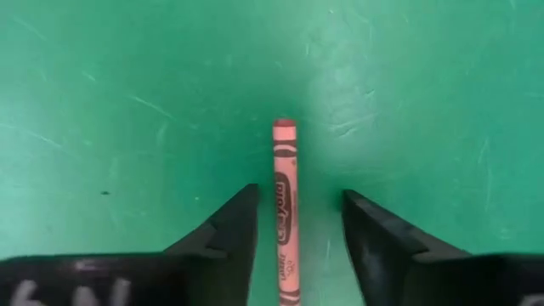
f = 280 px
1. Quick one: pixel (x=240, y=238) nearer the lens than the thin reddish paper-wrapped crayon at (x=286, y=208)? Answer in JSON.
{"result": true}
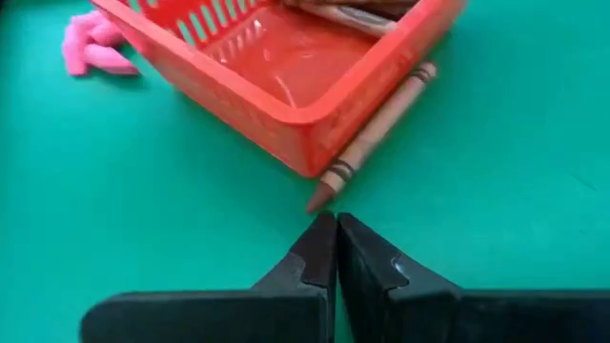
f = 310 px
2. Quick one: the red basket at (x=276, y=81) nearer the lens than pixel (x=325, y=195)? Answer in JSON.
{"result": false}
